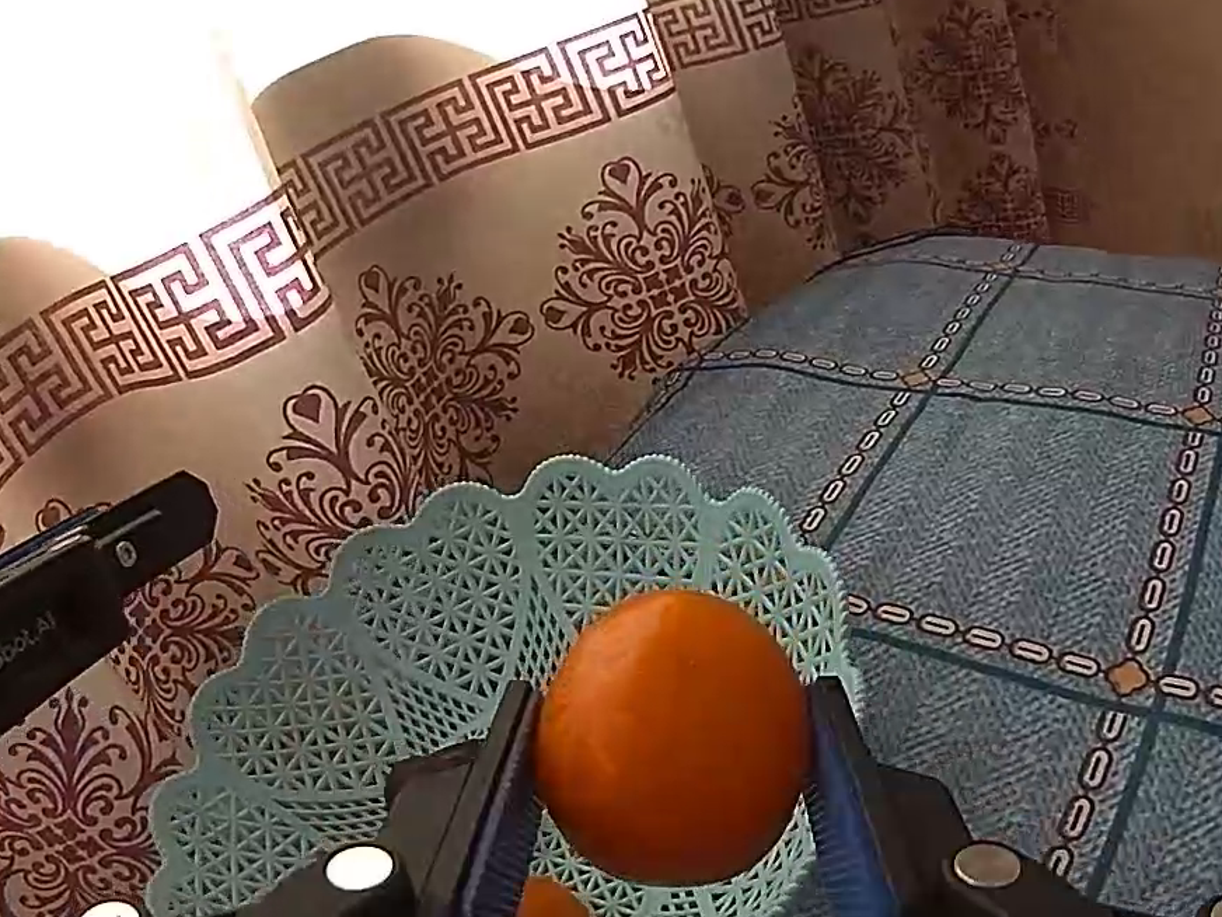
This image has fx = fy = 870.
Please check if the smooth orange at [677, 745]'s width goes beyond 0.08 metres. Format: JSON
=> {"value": false}
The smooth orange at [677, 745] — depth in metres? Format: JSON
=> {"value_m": 0.100}
